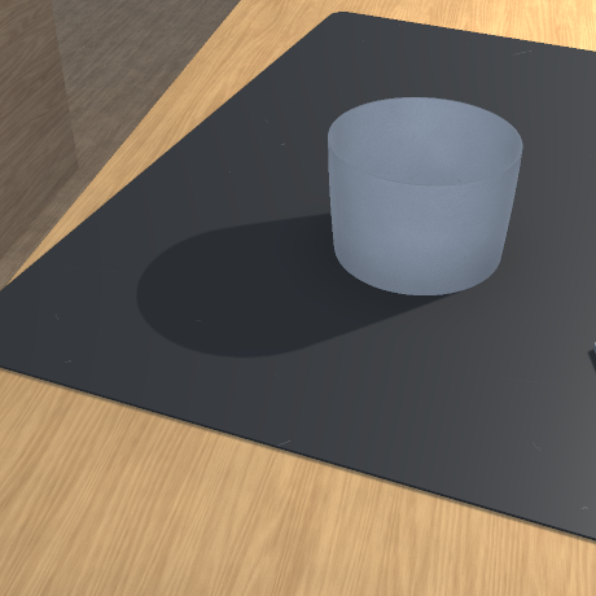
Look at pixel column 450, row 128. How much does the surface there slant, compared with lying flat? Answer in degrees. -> ~88 degrees
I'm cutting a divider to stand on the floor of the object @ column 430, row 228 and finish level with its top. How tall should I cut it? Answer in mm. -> ~73 millimetres
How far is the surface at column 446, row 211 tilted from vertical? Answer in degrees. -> ~2 degrees
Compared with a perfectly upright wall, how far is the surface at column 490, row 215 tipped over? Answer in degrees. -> ~3 degrees
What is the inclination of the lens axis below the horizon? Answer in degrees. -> ~36 degrees
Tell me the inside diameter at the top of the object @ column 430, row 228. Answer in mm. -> ~111 millimetres
